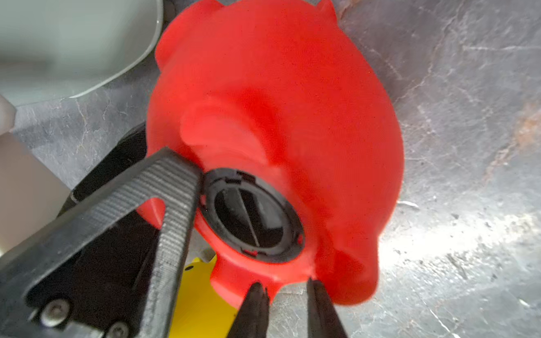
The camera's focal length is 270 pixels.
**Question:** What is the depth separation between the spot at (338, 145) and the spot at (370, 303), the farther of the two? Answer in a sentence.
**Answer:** It's 0.127 m farther away.

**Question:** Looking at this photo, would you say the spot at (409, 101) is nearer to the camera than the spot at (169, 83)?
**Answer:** No.

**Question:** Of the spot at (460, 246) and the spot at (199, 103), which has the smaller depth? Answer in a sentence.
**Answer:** The spot at (199, 103) sits closer.

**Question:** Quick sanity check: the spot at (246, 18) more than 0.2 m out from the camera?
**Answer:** No.

